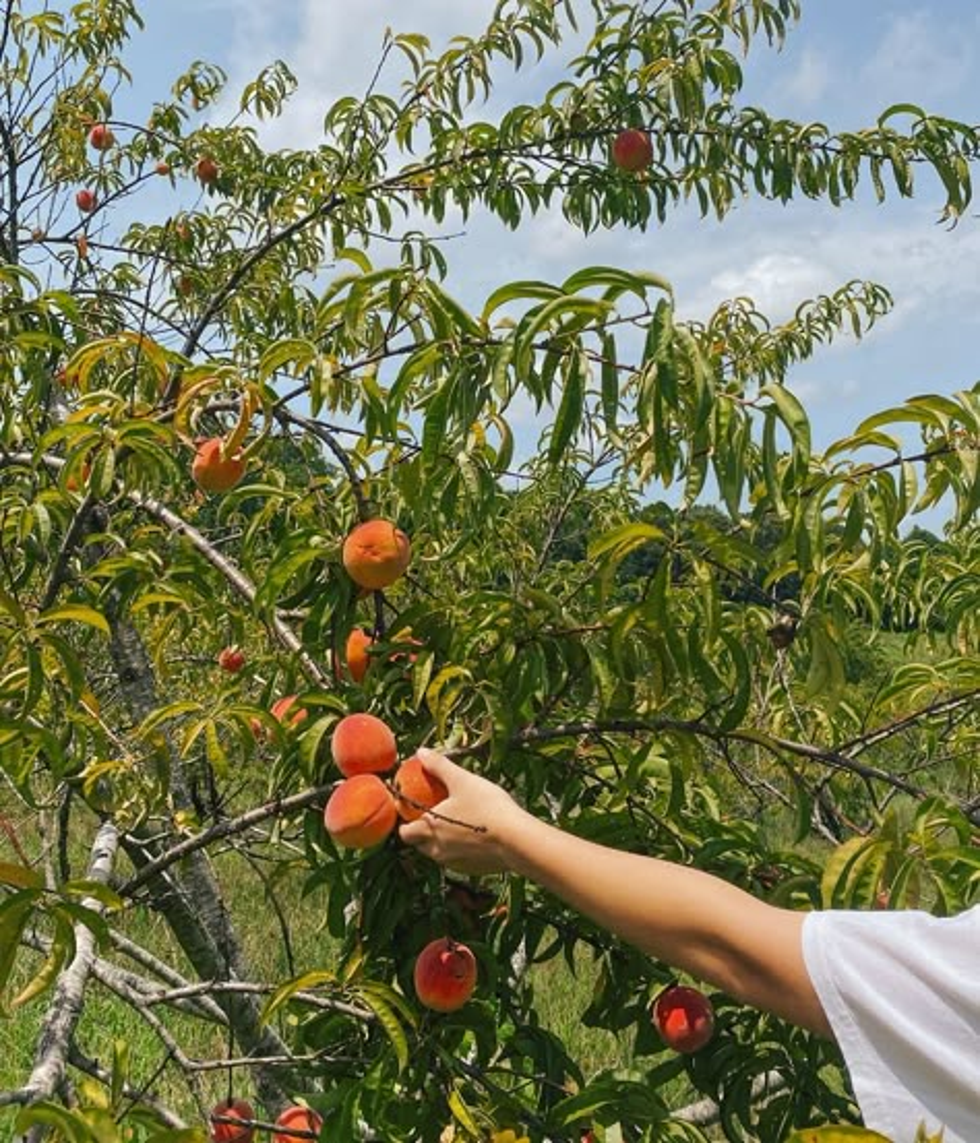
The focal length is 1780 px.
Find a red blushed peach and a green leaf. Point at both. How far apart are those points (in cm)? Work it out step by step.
Red blushed peach: at (360, 813), depth ≈ 175.5 cm
Green leaf: at (569, 406), depth ≈ 162.1 cm
Gap in the image plane ≈ 43.7 cm
Depth gap = 175.5 − 162.1 = 13.4 cm
Total distance = √(gap in the image plane² + depth gap²) = √(43.7² + 13.4²) = 45.7 cm
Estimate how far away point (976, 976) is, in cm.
140.0
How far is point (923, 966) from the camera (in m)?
1.42
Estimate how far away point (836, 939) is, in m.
1.46
